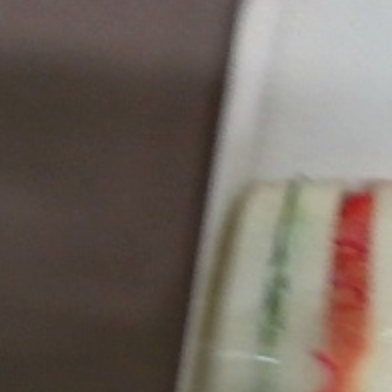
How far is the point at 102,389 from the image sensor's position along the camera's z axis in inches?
10.24

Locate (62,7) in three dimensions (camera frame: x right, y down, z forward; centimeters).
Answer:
(-3.9, -5.6, 23.7)

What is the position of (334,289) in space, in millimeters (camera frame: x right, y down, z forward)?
(37, 25, 203)

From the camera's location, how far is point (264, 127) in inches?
9.27

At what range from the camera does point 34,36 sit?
0.785ft

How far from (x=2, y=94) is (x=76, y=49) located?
0.028 m

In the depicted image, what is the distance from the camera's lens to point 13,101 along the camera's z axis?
24.4cm

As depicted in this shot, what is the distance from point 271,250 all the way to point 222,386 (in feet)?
0.133

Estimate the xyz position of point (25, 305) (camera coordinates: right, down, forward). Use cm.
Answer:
(-5.7, 3.6, 25.7)

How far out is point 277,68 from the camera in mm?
231

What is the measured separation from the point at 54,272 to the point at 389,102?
118 mm

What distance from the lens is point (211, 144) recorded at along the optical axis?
24.0 cm

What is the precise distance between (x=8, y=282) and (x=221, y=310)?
0.084 m

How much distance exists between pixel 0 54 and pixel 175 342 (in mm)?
106

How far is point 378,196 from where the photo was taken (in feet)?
0.736

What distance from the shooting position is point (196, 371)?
25.0 cm

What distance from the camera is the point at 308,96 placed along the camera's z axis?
0.763ft
